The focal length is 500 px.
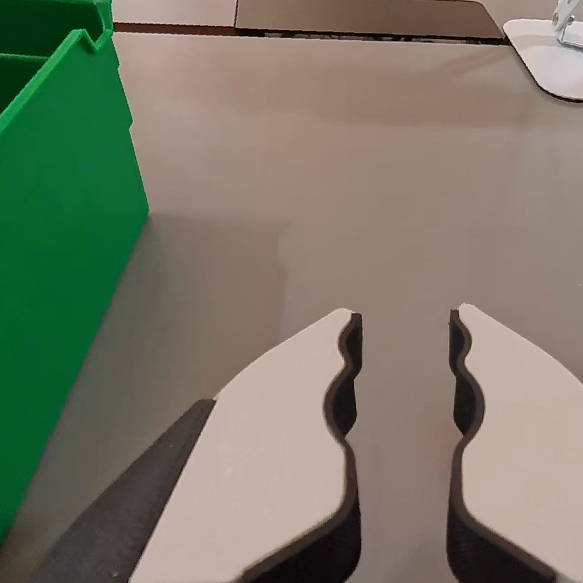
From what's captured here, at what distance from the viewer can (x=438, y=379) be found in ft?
0.71

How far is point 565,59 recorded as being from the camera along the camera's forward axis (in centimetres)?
43.9

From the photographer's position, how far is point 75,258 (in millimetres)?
231

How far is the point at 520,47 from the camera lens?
45.8 cm

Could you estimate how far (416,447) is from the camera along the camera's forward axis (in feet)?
0.64

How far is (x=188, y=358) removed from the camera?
24.0cm

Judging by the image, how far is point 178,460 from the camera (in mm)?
84

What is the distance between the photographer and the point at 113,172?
0.26 meters

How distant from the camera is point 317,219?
305mm
